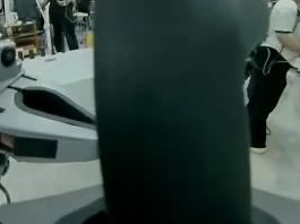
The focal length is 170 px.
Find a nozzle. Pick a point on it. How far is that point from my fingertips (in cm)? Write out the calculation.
Where the fingertips would meet: at (161, 171), depth ~ 10.7 cm
Nozzle: at (172, 103), depth ~ 6.1 cm
Ahead = object depth - fingertip depth = 6.1 - 10.7 = -4.6 cm
Right of the fingertips ~ 0.7 cm
Down from the fingertips ~ -4.9 cm
Straight-line distance = sqrt(ahead**2 + right**2 + down**2) = sqrt((-4.6)**2 + 0.7**2 + (-4.9)**2) = 6.8 cm
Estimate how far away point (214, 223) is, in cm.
5.0
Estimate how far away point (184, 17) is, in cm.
6.0
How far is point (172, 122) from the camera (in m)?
0.061
